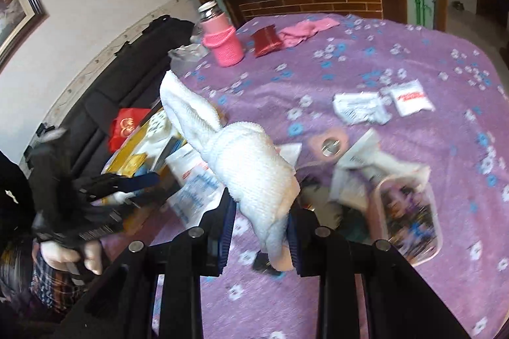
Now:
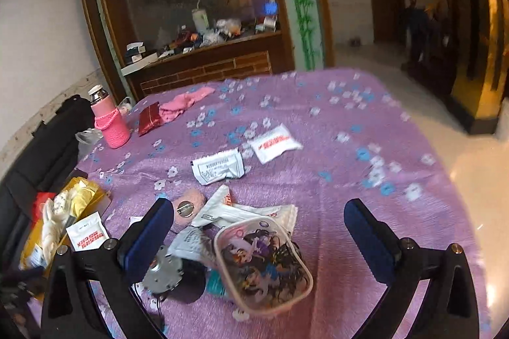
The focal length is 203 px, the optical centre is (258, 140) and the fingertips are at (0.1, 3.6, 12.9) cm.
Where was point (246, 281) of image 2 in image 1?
[396, 235]
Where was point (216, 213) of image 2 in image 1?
[368, 158]
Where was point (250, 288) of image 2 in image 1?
[398, 243]
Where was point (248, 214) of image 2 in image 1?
[399, 167]
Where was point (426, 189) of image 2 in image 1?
out of view
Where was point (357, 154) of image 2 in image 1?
[478, 137]
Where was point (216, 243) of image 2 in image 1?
[378, 194]
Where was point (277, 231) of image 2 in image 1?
[425, 192]
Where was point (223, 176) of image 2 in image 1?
[365, 118]
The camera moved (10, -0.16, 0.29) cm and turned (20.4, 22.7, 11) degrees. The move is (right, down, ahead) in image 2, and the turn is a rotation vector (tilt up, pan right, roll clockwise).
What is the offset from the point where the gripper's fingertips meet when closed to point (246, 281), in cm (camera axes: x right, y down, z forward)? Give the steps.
Same point in image 1: (396, 235)
Lens distortion: too large to triangulate
Depth by eye ≈ 14.2 cm
Right of the camera ≈ -1.1 cm
Down from the camera ≈ 12.0 cm
From the fingertips = (right, down, depth) - fingertips = (-1.1, 12.0, 14.2) - (0.1, 3.6, 12.9) = (-1.2, 8.4, 1.3) cm
If I closed now, would that point be between the fingertips? no
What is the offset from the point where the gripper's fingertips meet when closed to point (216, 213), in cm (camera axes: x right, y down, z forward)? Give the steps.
Same point in image 1: (368, 158)
Lens distortion: too large to triangulate
Depth by eye ≈ 21.9 cm
Right of the camera ≈ -4.9 cm
Down from the camera ≈ 8.4 cm
From the fingertips = (right, down, depth) - fingertips = (-4.9, 8.4, 21.9) - (0.1, 3.6, 12.9) = (-5.0, 4.8, 9.0) cm
If I closed now, would that point be between the fingertips? no
